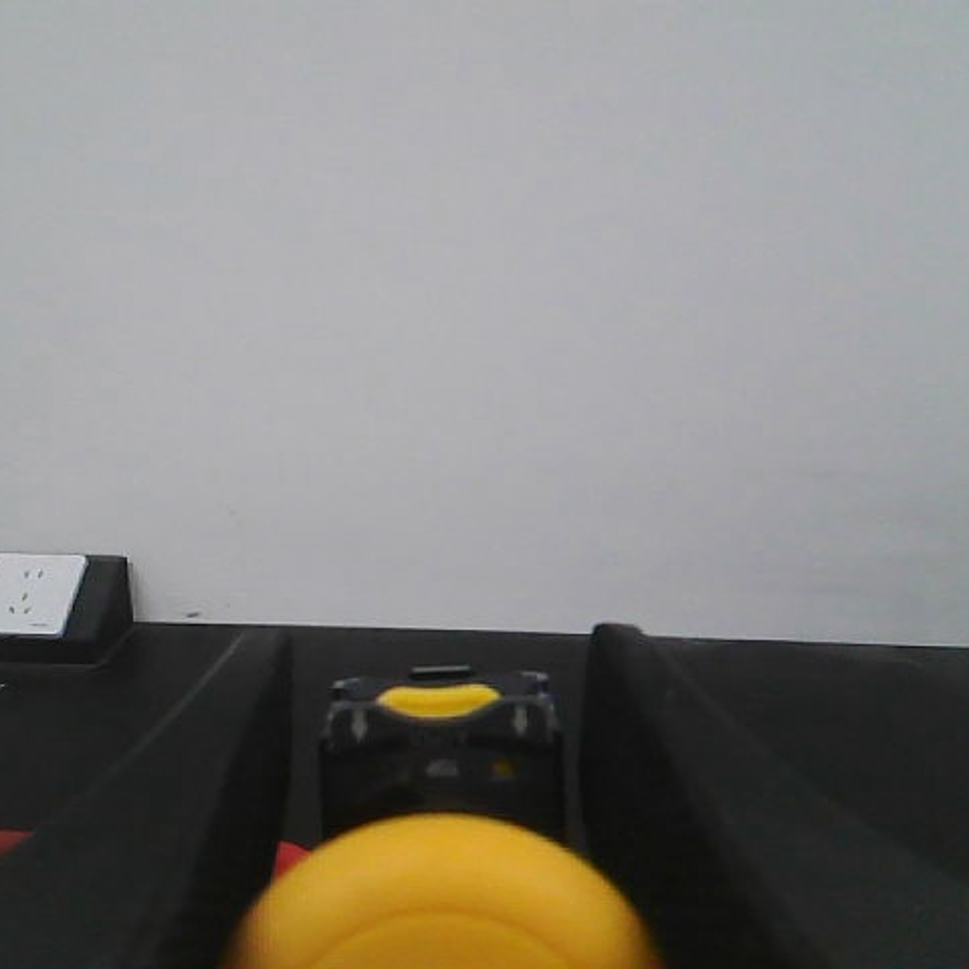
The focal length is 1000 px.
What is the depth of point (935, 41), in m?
0.774
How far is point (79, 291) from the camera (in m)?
0.869
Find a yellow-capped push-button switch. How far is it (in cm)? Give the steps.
Pixel: (414, 701)
Edge pixels: (376, 701), (495, 701)
Span in pixels = 495 - 376 = 119 px
Real span ≈ 1.2 cm
Depth = focal length · real span / span in pixels = 1000 · 1.2 / 119 = 10.1 cm
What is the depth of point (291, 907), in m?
0.064
